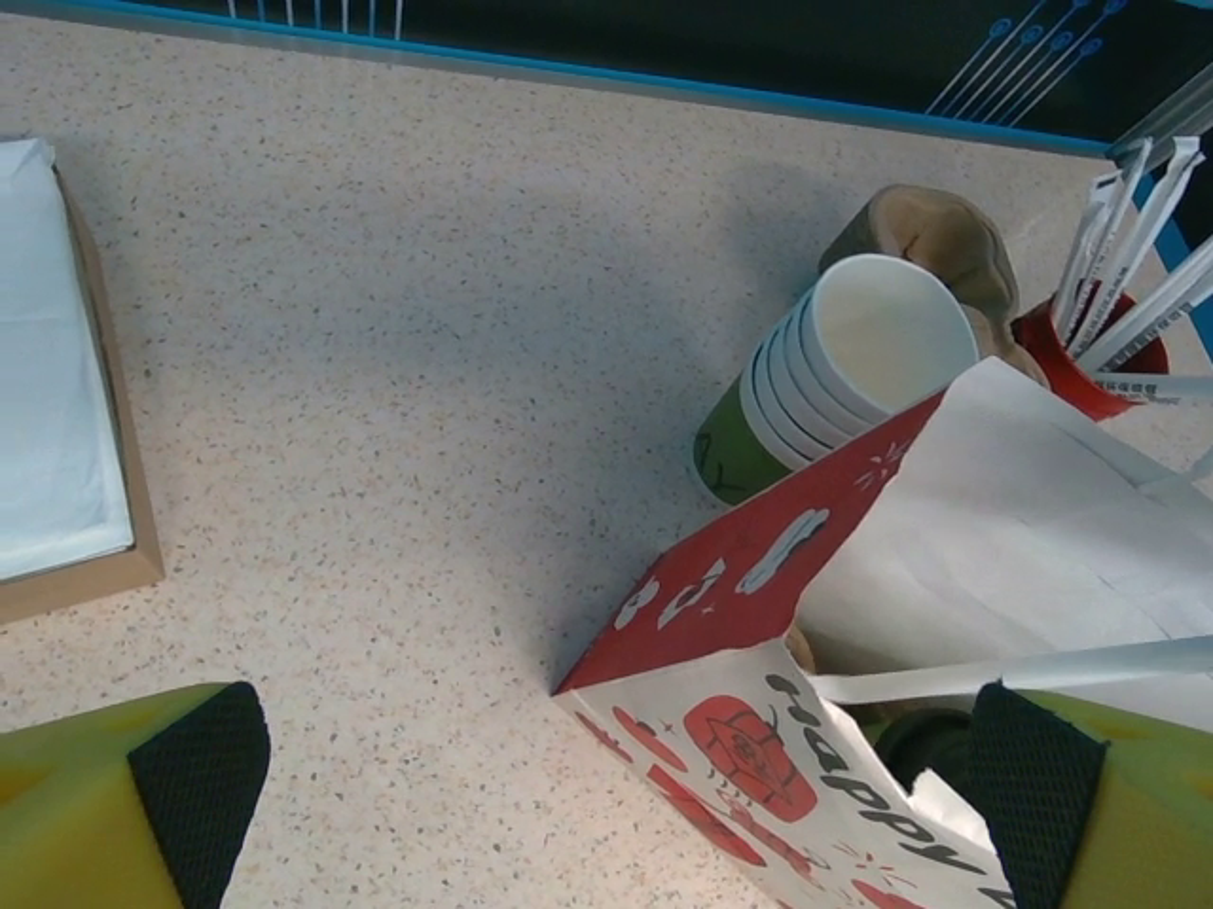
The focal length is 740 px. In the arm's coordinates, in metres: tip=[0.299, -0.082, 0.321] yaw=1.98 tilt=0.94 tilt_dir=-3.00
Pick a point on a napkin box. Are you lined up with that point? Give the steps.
Napkin box: pixel (48, 379)
Going straight down, the gripper lands at: (407, 764)
Error right in the picture: about -0.178 m
Error up in the picture: about 0.152 m
Picture right, in the arm's axes = (cos(yaw), sin(yaw)) = (cos(1.98), sin(1.98)) = (-0.398, 0.917)
Picture up, in the arm's axes = (-sin(yaw), cos(yaw)) = (-0.917, -0.398)
Move = error right * picture right + error up * picture up = -0.178 * (-0.398, 0.917) + 0.152 * (-0.917, -0.398) = (-0.069, -0.224) m
Target = tip + move = (0.299, -0.082) + (-0.069, -0.224) = (0.230, -0.306) m
Distance to move = sqrt((-0.069)^2 + (-0.224)^2) = 0.234 m
Lined up (within 0.02 m)? 0.234 >= 0.02, so no
